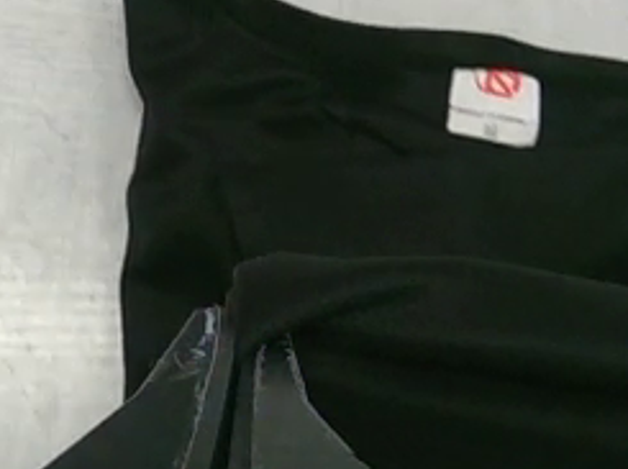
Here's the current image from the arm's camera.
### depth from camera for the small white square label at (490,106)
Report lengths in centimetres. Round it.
33cm

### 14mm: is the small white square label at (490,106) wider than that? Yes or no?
yes

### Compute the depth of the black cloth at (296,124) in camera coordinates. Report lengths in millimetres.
319mm

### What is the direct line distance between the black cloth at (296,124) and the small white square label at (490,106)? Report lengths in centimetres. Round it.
7cm

